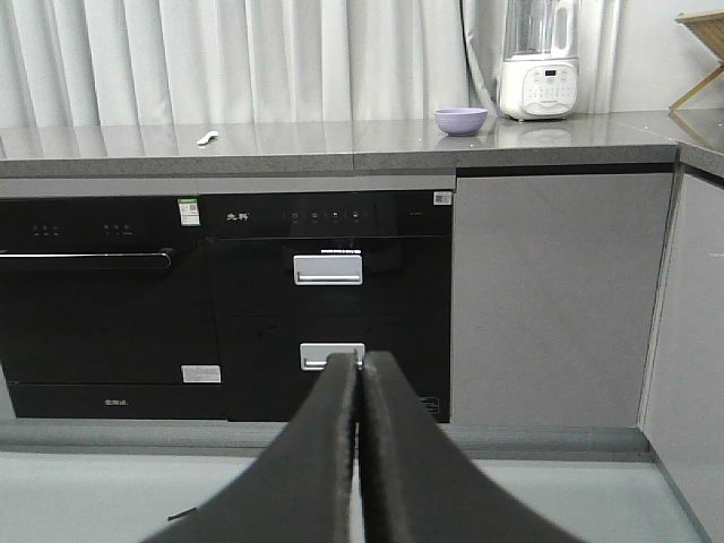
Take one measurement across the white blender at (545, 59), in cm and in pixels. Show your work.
Actual size ~ 19.7 cm
Edge pixels: (503, 59), (577, 59)
Size in pixels = 577 - 503 = 74 px
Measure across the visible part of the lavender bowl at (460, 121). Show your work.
Actual size ~ 11.4 cm
Edge pixels: (436, 121), (483, 121)
Size in pixels = 483 - 436 = 47 px
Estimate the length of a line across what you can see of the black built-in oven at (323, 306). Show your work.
Actual size ~ 57.6 cm
Edge pixels: (215, 306), (449, 306)
Size in pixels = 449 - 215 = 234 px
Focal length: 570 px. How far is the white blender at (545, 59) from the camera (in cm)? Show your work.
Distance = focal length * actual size / size in pixels = 570 * 19.7 / 74 = 151.7 cm
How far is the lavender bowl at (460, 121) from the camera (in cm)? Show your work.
Distance = focal length * actual size / size in pixels = 570 * 11.4 / 47 = 138.3 cm
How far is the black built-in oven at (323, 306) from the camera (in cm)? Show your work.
Distance = focal length * actual size / size in pixels = 570 * 57.6 / 234 = 140.3 cm
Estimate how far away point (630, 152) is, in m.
1.197
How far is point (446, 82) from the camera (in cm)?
179.3
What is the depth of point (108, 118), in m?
1.915
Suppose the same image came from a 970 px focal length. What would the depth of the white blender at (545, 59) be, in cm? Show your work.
Distance = focal length * actual size / size in pixels = 970 * 19.7 / 74 = 258.2 cm
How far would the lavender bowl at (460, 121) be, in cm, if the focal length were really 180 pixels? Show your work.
Distance = focal length * actual size / size in pixels = 180 * 11.4 / 47 = 43.7 cm
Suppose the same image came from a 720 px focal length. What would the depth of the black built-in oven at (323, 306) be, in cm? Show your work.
Distance = focal length * actual size / size in pixels = 720 * 57.6 / 234 = 177.2 cm
